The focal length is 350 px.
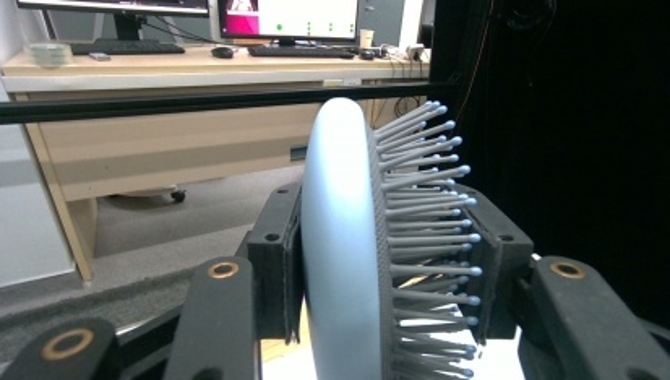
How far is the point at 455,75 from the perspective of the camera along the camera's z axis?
1.274 m

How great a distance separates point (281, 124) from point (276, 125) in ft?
0.065

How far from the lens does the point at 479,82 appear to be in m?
1.259

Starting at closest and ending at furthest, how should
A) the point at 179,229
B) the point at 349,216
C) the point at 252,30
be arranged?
1. the point at 349,216
2. the point at 252,30
3. the point at 179,229

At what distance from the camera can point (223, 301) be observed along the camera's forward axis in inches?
2.41

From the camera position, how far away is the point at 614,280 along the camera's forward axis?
1.112 m

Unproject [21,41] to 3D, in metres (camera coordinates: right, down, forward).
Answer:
(-1.015, -0.481, 1.145)

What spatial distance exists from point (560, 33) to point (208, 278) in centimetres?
143.4

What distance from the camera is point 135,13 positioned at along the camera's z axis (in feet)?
4.359

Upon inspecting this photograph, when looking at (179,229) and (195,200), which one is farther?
(195,200)

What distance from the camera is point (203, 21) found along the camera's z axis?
1.543 m

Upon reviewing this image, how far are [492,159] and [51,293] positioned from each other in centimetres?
170.9

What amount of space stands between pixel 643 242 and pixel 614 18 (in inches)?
25.81

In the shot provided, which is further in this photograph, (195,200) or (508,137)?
(195,200)

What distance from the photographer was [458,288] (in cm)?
8.4

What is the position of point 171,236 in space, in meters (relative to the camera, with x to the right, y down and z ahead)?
(-0.722, 0.204, 1.552)

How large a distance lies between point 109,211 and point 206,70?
39.44 inches

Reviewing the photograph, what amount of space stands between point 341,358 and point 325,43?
170.0cm

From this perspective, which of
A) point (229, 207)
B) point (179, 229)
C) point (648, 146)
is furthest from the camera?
point (229, 207)

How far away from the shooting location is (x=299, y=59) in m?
1.380

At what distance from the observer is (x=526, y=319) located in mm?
73

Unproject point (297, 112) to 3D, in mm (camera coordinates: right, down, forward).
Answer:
(-146, -302, 1380)

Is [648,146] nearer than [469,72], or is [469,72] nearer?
[648,146]
